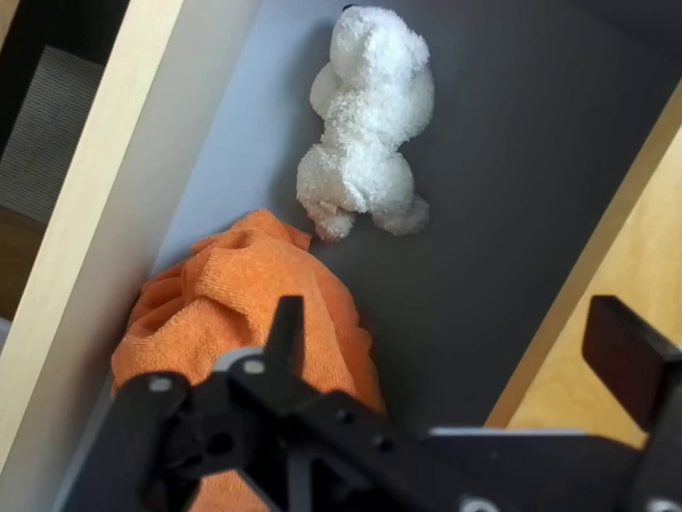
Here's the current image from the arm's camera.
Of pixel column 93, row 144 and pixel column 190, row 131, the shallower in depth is pixel column 93, row 144.
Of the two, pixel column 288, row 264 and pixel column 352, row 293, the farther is pixel column 352, row 293.
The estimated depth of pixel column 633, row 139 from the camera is 19 inches.
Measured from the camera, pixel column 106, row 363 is 21 inches away.
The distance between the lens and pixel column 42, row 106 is 41 inches.
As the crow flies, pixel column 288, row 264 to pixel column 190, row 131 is 5 inches.
